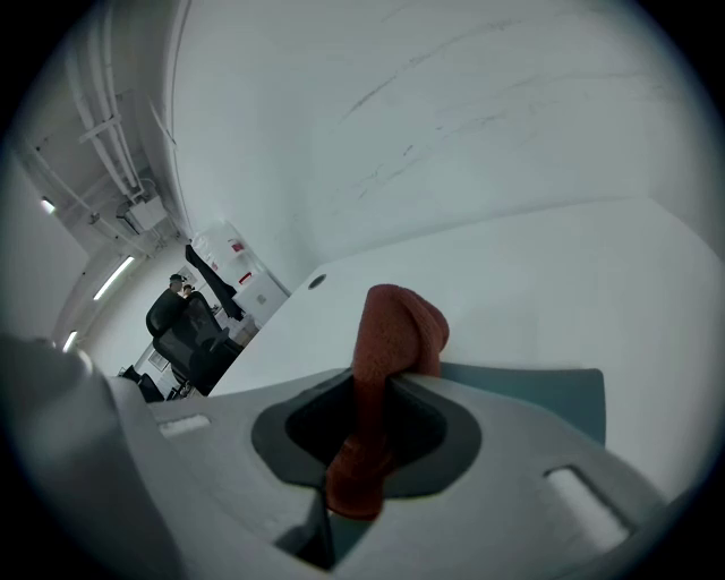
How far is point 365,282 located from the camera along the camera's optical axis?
1.146 ft

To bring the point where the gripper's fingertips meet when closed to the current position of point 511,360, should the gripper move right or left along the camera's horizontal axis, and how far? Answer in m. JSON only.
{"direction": "right", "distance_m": 0.129}

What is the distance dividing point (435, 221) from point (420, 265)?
5.32 inches

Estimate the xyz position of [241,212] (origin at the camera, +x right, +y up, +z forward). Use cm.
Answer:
(-67.6, 41.1, 79.3)

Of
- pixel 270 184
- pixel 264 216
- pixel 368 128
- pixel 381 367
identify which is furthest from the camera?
pixel 264 216

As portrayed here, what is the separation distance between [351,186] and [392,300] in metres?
0.387

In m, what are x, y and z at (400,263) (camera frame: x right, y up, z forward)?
(0.073, 0.045, 0.329)

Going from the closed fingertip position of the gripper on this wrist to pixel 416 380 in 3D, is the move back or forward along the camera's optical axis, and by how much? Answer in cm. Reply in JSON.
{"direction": "back", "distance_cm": 2.1}

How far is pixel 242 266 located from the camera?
42.65 inches

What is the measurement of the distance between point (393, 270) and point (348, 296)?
4.11 inches

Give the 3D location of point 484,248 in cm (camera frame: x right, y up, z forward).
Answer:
(18.5, 5.7, 22.7)

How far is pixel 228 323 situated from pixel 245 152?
257.2 cm

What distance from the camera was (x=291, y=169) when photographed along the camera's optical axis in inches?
17.32

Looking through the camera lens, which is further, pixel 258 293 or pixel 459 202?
pixel 258 293

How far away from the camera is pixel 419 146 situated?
25.9 centimetres

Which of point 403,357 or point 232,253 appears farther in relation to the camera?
point 232,253

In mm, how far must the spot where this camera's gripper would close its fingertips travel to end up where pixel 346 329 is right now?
162

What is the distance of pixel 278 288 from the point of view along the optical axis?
3.999 feet

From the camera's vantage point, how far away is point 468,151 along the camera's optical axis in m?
0.222

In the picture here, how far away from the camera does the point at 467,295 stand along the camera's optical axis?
0.186 metres

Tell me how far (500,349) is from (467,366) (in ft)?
0.108

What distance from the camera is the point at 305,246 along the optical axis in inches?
26.78

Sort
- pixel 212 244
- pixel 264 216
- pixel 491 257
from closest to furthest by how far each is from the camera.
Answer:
pixel 491 257
pixel 264 216
pixel 212 244

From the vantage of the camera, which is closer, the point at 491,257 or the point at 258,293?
the point at 491,257

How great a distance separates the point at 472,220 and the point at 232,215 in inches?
48.83

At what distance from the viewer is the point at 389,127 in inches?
10.13

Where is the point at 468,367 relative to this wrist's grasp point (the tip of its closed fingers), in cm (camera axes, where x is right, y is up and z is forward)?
(9.8, -1.8, 2.0)
